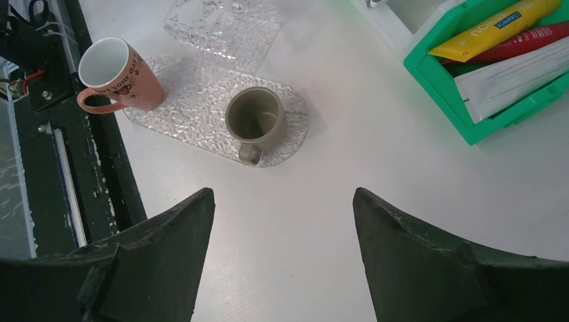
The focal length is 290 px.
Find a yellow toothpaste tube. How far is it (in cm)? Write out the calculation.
Pixel: (510, 21)
Edge pixels: (490, 17), (503, 41)
Span in the image = sqrt((503 - 490)**2 + (41 - 17)**2) = 27 px
Physical span ~ 2.9 cm
Distance from the camera = focal length * physical span / span in the image = 290 * 2.9 / 27 = 31.1 cm
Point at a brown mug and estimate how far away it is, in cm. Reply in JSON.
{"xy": [117, 76], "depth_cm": 32.6}
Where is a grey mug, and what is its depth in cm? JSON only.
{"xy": [255, 117], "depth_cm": 36.4}
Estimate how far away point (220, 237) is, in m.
0.344
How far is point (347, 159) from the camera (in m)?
0.340
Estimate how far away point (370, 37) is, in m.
0.381
